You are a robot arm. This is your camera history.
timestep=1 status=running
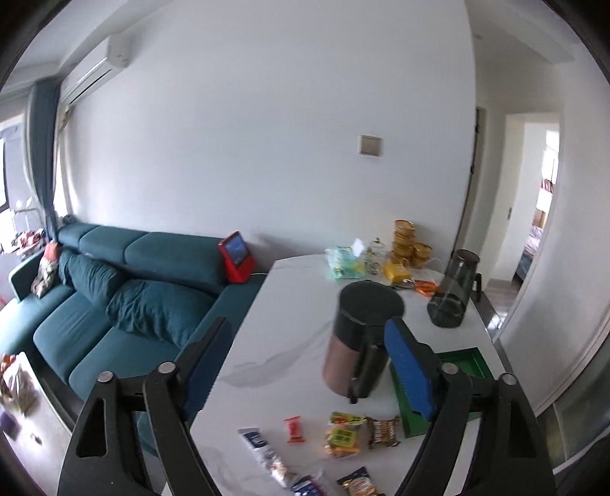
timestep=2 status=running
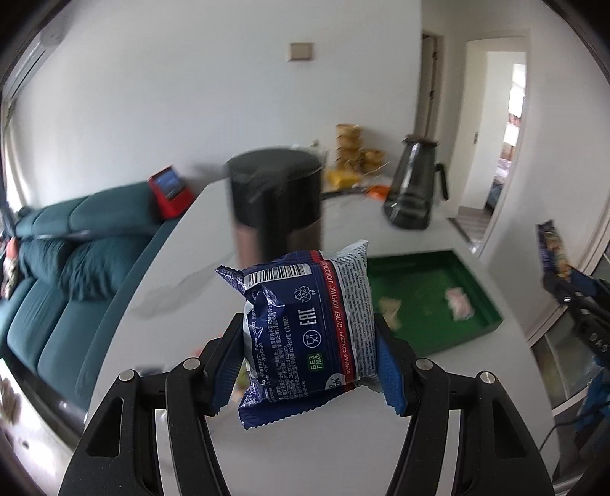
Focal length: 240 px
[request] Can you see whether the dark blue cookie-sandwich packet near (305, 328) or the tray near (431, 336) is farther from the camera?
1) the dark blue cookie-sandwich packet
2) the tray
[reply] 2
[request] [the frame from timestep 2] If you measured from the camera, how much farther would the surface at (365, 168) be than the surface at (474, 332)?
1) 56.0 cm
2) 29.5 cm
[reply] 1
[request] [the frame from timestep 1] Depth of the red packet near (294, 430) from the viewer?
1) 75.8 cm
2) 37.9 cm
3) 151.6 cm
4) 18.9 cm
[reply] 2
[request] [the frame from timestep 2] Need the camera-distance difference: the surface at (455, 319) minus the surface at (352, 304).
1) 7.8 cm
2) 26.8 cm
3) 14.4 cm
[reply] 2
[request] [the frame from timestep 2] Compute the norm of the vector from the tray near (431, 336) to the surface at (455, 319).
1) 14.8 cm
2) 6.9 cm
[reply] 2
